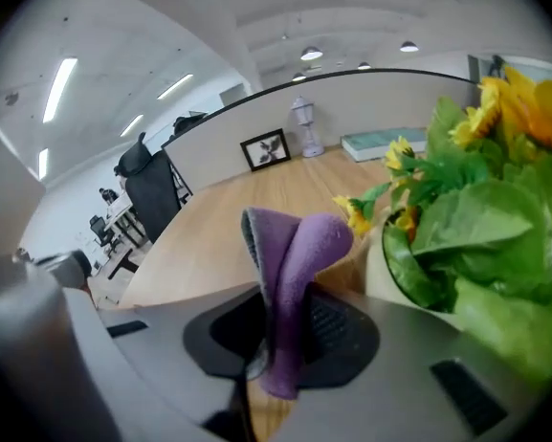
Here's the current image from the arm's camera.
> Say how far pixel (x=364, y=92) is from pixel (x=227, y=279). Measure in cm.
64.8 centimetres
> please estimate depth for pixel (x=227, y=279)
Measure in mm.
190 millimetres
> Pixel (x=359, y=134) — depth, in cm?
37.3 centimetres
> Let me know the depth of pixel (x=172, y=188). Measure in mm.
623 millimetres
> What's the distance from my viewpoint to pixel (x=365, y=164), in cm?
28.9 centimetres
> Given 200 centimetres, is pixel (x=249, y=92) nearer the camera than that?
Nope
